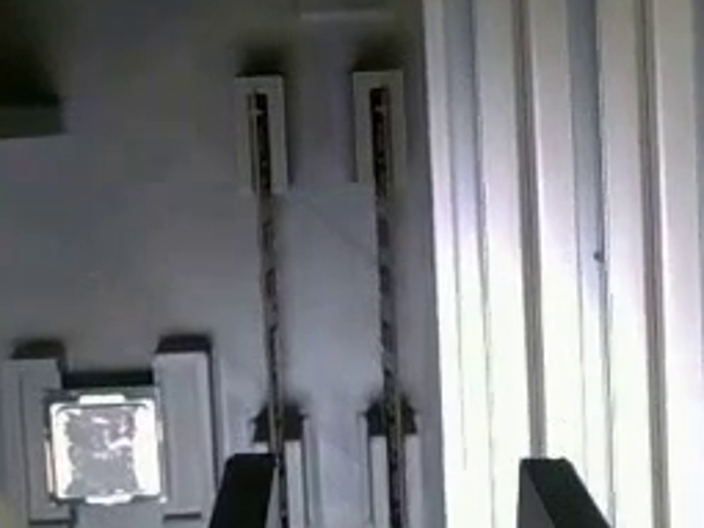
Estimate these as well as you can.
Input: Suppose this picture is shown in a mirrored, selfie-style preview. Does the ram located at (271, 280) appear on the left or right side of the processor chip located at (103, 449)?
A) left B) right
Output: A)
Input: Going sideways from the right border of the picture to the ram located at (271, 280), would the path cross the processor chip located at (103, 449)'s horizontal position?
A) yes B) no
Output: B)
Input: Scanning the photo from top to bottom, which of the processor chip located at (103, 449) or the ram located at (271, 280) would you reach first?
A) the ram B) the processor chip
Output: A)
